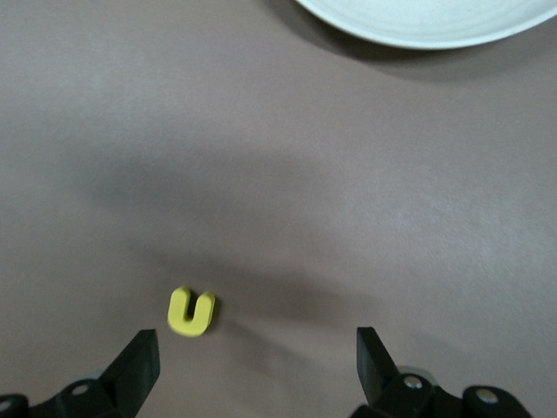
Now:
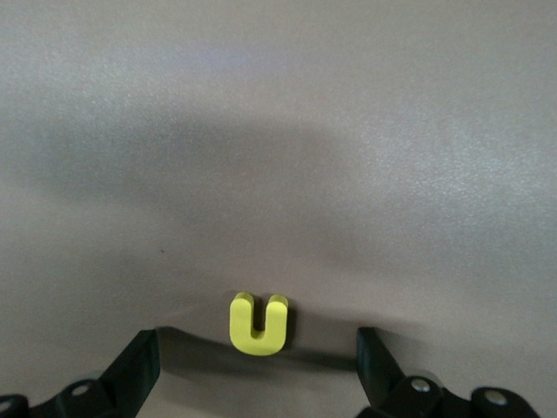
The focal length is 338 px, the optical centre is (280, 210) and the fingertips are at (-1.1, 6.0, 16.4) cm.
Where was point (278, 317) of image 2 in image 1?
[204, 310]
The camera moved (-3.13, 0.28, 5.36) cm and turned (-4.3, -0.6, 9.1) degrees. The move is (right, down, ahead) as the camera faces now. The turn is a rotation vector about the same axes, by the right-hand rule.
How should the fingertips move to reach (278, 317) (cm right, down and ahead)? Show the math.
Match in image 1: (204, 310)
Lens distortion: small
Corrected for the turn = (204, 310) rotated by (4.3, 0.6, -9.1) degrees = (224, 293)
Disparity in x = 224 - 278 = -54 px
Pixels from centre = 224 - 280 = -56 px
Depth = (focal length · move right - pixels from centre · move ahead) / disparity = (338 · (-3.13) - (-56) · 5.36) / (-54) = (-1057.94 - (-300.16)) / (-54) = -757.78 / (-54) = 14.0 cm
Right of the camera = (x - centre x) · depth / focal length = (278 - 280) · 14.0 / 338 = -0.1 cm
Down from the camera = (y - centre y) · depth / focal length = (317 - 210) · 14.0 / 338 = 4.4 cm
From the fingertips = (right, down, depth) - fingertips = (-0.1, 4.4, 14.0) - (-1.1, 6.0, 16.4) = (1.0, -1.6, -2.4) cm
Would closing now pinch that exact spot? maybe
